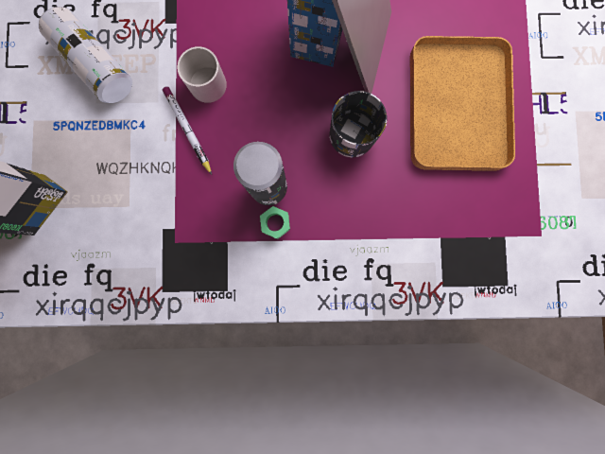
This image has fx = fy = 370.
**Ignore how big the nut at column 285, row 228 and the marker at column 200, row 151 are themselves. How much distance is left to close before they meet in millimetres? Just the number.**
93

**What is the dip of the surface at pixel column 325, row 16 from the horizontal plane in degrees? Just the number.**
90

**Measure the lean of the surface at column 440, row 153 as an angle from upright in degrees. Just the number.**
90

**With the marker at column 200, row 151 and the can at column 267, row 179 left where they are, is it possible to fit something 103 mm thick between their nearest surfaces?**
No.

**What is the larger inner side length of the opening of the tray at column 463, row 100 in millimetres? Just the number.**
185

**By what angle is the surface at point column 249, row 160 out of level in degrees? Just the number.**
0

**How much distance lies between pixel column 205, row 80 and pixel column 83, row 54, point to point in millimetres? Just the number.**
157

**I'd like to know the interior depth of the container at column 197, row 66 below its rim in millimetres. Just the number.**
49

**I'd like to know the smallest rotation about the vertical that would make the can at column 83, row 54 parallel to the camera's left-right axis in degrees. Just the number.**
48

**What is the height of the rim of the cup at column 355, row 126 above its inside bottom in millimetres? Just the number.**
64

